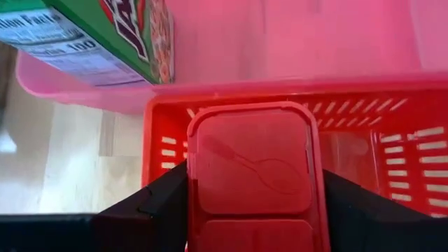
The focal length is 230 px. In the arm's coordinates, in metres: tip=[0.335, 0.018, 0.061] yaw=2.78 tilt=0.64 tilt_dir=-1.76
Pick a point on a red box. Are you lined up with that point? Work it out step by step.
Red box: pixel (253, 161)
Spot straight below the gripper: (246, 167)
Gap right in the image ≈ 0.003 m
Gap up in the image ≈ -0.001 m
Image right, in the arm's axes = (cos(yaw), sin(yaw)) = (cos(2.78), sin(2.78)) = (-0.935, 0.354)
Image up, in the arm's axes = (-sin(yaw), cos(yaw)) = (-0.354, -0.935)
Move = gap right × image right + gap up × image up = 0.003 × (-0.935, 0.354) + (-0.001) × (-0.354, -0.935) = (-0.002, 0.002) m
New position = tip + move = (0.335, 0.018) + (-0.002, 0.002) = (0.333, 0.020) m
Length of the move = √((-0.002)² + 0.002²) = 0.003 m
Lined up (within 0.02 m)? 0.003 < 0.02, so yes
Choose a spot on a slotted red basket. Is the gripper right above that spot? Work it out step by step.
Slotted red basket: pixel (392, 140)
Spot straight below the gripper: (246, 167)
Gap right in the image ≈ 0.088 m
Gap up in the image ≈ 0.019 m
Image right, in the arm's axes = (cos(yaw), sin(yaw)) = (cos(2.78), sin(2.78)) = (-0.935, 0.354)
Image up, in the arm's axes = (-sin(yaw), cos(yaw)) = (-0.354, -0.935)
Move = gap right × image right + gap up × image up = 0.088 × (-0.935, 0.354) + 0.019 × (-0.354, -0.935) = (-0.089, 0.013) m
New position = tip + move = (0.335, 0.018) + (-0.089, 0.013) = (0.246, 0.031) m
Length of the move = √((-0.089)² + 0.013²) = 0.090 m
Lined up (within 0.02 m)? 0.090 ≥ 0.02, so no
